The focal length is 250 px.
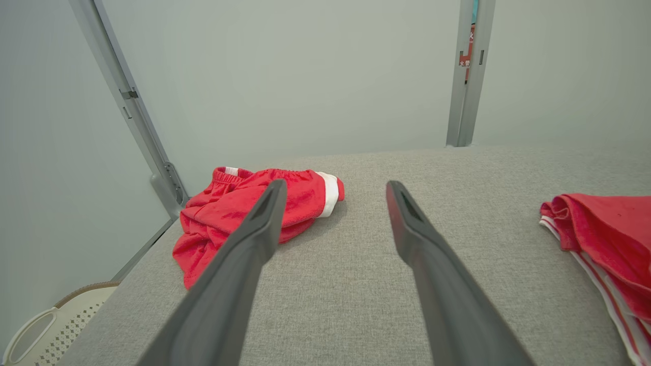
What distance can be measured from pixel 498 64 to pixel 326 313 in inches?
29.05

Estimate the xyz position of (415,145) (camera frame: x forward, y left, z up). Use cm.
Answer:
(76.5, -27.9, 9.1)

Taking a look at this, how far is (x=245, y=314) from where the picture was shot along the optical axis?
6.9 cm

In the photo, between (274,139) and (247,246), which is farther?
(274,139)

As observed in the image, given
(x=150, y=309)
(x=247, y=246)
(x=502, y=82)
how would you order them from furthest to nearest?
(x=502, y=82), (x=150, y=309), (x=247, y=246)

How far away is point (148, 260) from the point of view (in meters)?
0.314

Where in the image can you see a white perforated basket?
[46, 325]

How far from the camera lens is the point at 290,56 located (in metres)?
0.681

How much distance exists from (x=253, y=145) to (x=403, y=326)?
0.737 meters

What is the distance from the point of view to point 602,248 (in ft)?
0.651

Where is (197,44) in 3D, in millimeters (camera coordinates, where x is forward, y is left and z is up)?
(689, 360, 368)

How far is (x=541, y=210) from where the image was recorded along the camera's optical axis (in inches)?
10.66

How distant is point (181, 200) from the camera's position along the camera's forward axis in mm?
929

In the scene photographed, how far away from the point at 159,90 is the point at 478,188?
2.939ft

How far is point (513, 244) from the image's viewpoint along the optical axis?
0.242 metres

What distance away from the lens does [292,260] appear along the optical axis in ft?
0.866

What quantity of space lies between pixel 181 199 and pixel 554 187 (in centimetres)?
104.4
